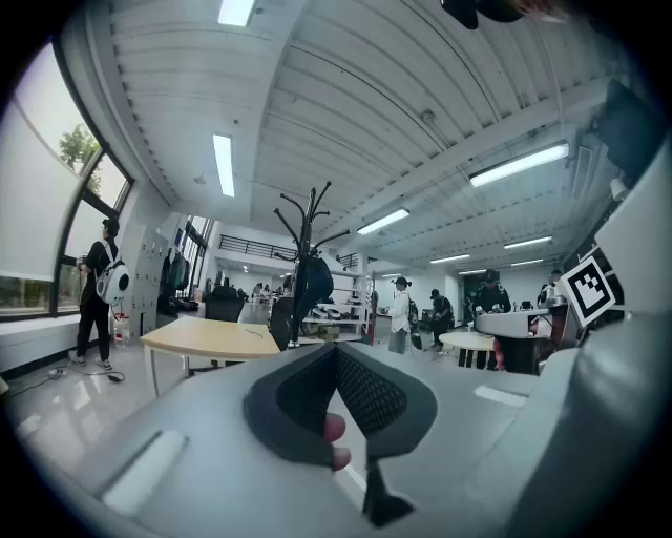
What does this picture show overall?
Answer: It is a wide fisheye view of a bright indoor workspace with tables, a coat rack and several people, seen past a gripper in the foreground.
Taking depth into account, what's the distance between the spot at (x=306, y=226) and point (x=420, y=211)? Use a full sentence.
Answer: The vector from the spot at (x=306, y=226) to point (x=420, y=211) has a length of 8.9 ft.
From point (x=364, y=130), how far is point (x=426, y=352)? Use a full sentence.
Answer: Measured point to point, point (x=364, y=130) and point (x=426, y=352) are 13.7 ft apart.
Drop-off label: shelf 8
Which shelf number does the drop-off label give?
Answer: The label gives shelf 8.
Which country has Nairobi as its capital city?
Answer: Kenya
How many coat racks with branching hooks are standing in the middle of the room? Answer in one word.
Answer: One
